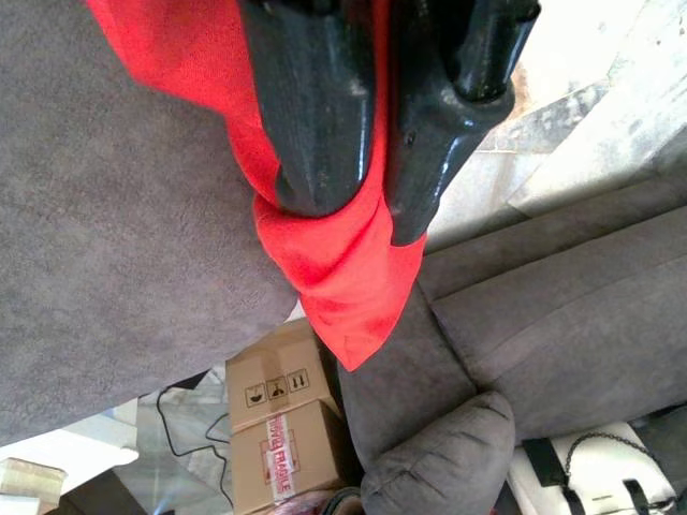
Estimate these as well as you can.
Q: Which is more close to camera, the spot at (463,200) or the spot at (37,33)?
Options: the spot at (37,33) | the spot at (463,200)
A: the spot at (37,33)
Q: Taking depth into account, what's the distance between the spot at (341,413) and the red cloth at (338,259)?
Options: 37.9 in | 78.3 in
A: 37.9 in
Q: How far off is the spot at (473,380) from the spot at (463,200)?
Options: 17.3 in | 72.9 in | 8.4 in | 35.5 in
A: 17.3 in
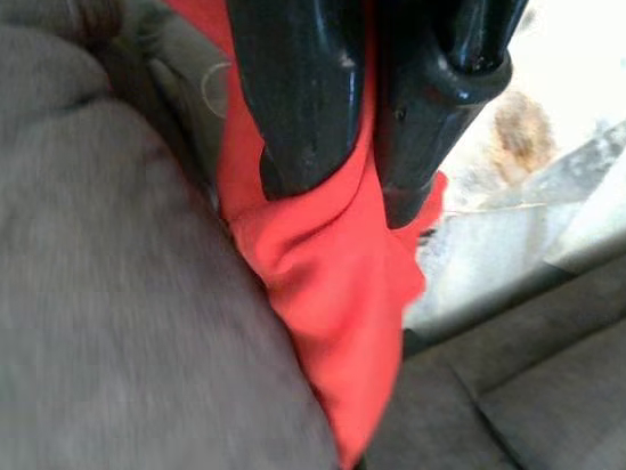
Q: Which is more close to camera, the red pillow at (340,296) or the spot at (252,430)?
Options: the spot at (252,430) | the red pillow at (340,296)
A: the red pillow at (340,296)
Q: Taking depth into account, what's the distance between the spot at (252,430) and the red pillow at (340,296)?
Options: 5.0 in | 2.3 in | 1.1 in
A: 2.3 in
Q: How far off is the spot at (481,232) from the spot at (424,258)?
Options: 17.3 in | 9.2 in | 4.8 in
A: 4.8 in
